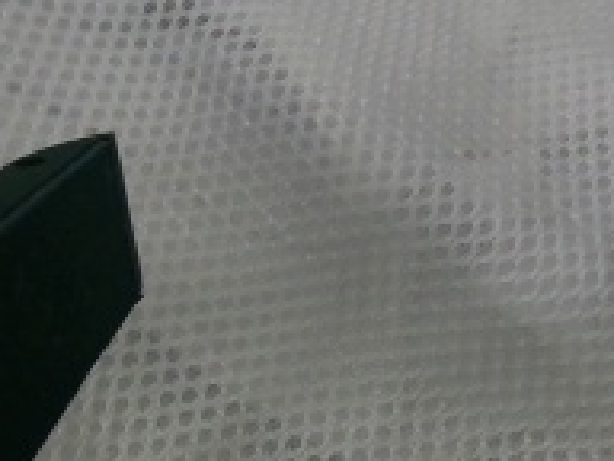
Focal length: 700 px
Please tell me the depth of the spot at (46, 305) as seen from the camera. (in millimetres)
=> 82 mm.
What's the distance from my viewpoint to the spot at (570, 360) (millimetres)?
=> 140 mm.
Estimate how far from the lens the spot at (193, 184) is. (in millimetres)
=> 158 mm.
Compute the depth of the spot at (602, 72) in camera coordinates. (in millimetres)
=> 159 mm.
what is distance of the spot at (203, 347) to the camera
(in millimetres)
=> 149 mm.
